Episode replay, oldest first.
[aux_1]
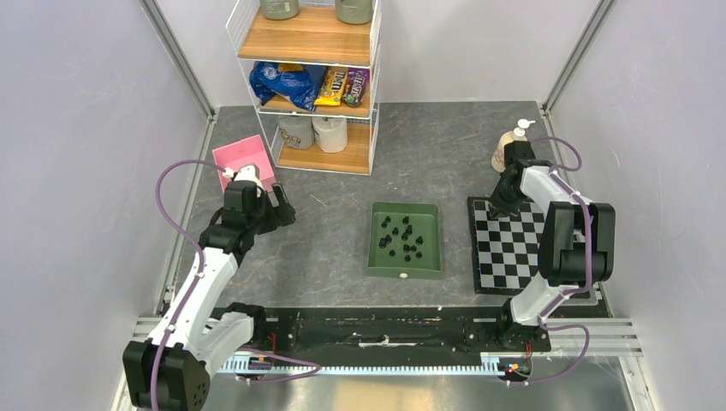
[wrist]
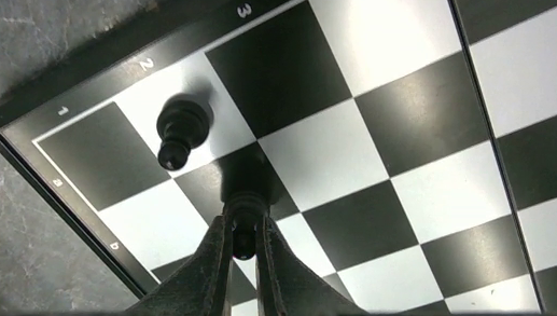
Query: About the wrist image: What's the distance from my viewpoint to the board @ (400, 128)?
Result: Close to 14.2 centimeters.
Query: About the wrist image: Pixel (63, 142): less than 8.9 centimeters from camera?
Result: No
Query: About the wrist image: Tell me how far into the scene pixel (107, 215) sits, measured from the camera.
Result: Maybe 15.9 centimeters.
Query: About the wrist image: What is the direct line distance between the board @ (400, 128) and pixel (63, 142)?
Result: About 10.5 centimeters apart.
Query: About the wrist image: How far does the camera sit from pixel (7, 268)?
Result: The camera is 19.6 centimeters from pixel (7, 268).
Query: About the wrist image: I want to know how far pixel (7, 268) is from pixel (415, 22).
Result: I get 19.1 centimeters.
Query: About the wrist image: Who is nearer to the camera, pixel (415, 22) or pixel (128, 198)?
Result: Pixel (415, 22).
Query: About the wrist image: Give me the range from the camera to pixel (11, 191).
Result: 17.4 centimeters, roughly.
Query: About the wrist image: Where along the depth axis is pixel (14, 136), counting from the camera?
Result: About 14.2 centimeters from the camera.
